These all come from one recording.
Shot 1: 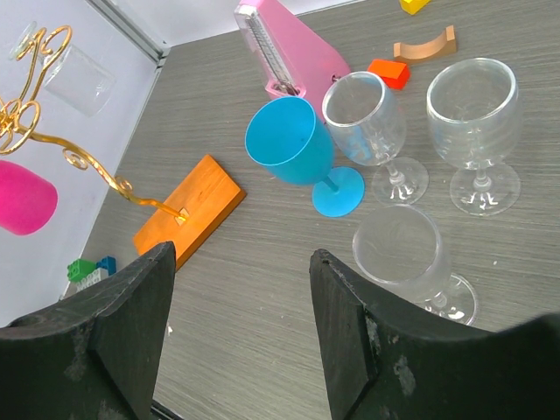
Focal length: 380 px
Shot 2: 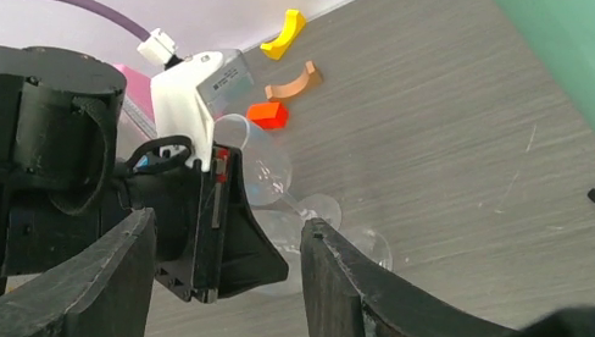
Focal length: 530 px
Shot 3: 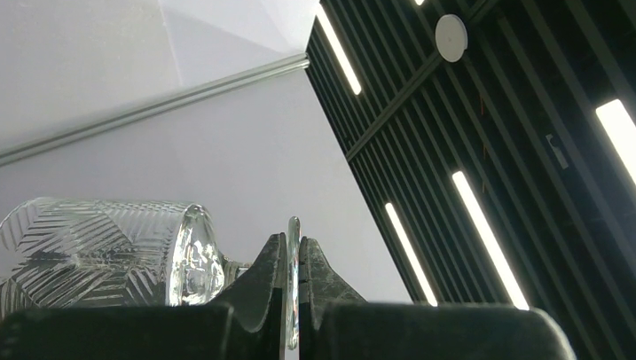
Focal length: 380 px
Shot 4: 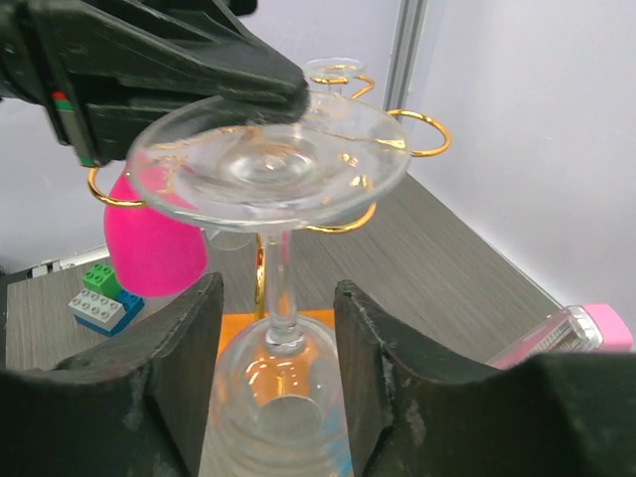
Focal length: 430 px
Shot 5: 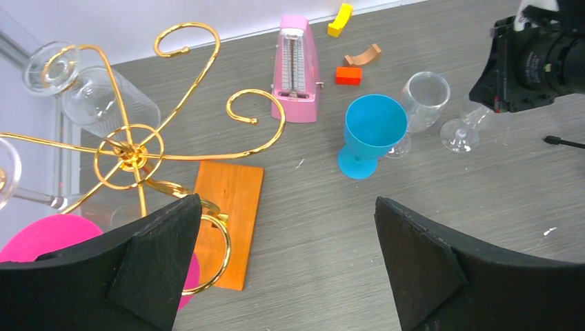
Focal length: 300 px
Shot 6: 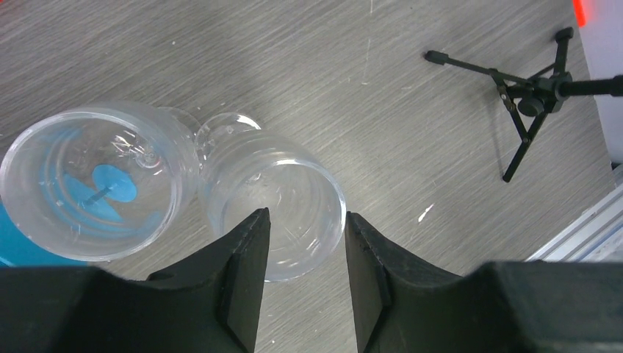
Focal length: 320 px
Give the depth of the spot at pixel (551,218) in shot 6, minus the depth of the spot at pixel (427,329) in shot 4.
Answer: -15 centimeters
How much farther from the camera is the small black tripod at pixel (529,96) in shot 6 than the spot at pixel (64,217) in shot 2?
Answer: 6 centimeters
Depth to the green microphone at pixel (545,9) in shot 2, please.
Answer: Around 21 centimeters
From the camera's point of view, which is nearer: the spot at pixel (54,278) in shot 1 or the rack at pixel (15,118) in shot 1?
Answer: The rack at pixel (15,118) in shot 1
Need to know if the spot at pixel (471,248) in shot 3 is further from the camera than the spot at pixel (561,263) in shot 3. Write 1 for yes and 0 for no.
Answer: 1
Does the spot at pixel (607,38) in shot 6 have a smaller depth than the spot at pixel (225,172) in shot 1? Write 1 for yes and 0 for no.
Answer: 1
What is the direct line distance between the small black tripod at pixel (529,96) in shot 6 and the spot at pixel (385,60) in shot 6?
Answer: Around 15 centimeters
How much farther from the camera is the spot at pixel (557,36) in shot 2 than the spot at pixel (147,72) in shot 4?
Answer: 9 centimeters
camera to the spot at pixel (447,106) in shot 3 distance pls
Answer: Around 228 centimeters
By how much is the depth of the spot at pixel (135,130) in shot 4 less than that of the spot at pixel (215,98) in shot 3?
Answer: 90 centimeters
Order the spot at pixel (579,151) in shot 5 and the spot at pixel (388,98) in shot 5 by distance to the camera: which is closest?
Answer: The spot at pixel (388,98) in shot 5
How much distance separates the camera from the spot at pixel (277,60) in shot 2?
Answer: Around 79 centimeters
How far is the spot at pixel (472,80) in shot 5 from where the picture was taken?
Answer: Around 62 centimeters
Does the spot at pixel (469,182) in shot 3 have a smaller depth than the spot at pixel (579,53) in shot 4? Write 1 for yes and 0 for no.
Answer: 0
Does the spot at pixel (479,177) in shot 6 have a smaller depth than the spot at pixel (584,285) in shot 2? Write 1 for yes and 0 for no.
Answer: 1
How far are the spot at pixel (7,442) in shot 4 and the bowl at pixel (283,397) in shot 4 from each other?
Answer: Around 14 centimeters
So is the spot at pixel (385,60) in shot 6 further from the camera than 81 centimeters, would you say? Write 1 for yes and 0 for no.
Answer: 0
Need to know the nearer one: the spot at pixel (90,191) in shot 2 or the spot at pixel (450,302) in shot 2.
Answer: The spot at pixel (90,191) in shot 2
